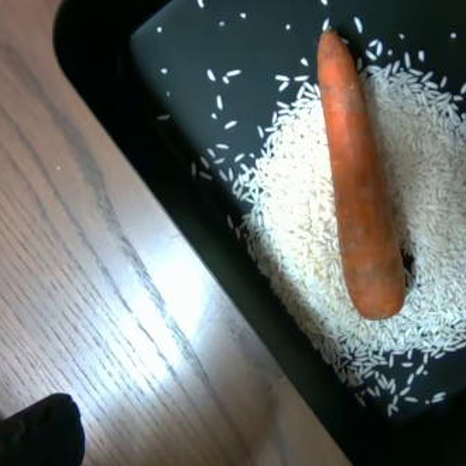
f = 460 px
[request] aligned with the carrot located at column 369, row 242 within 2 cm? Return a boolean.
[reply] false
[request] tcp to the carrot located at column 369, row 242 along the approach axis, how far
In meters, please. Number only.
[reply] 0.121
